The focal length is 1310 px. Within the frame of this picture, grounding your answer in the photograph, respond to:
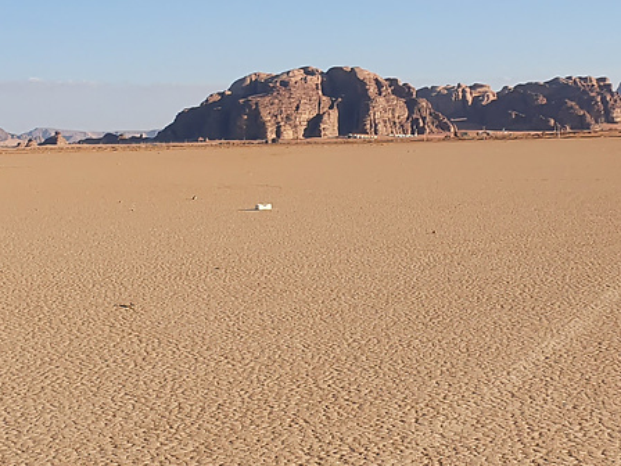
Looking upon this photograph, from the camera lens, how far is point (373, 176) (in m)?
39.2

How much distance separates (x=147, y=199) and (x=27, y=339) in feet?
61.4

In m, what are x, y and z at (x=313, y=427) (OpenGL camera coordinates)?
(0.02, -1.10, -7.35)

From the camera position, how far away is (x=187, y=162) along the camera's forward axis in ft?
191

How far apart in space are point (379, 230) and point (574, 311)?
27.1 ft

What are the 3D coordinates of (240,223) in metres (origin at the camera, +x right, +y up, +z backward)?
(-1.13, 0.13, -21.09)

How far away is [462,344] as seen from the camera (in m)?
9.88

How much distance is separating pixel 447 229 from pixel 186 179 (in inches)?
816

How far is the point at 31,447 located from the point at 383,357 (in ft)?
10.5

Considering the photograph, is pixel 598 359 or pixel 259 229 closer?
pixel 598 359

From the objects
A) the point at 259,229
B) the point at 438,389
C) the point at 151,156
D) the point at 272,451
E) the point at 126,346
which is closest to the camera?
the point at 272,451

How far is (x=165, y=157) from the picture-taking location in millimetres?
71153

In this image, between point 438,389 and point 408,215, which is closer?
point 438,389

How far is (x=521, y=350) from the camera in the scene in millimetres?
9625

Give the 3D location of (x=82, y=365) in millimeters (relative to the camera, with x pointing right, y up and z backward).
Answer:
(-1622, -942, -9239)

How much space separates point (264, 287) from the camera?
1320cm

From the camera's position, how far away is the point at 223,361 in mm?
9334

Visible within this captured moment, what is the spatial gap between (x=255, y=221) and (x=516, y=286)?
9.12 m

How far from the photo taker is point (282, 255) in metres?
16.1

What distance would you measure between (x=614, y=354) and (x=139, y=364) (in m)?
3.38

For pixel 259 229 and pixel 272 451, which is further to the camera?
pixel 259 229

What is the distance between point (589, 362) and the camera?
9088 millimetres

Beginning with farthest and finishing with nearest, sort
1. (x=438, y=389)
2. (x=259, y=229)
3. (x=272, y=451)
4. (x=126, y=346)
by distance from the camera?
(x=259, y=229)
(x=126, y=346)
(x=438, y=389)
(x=272, y=451)
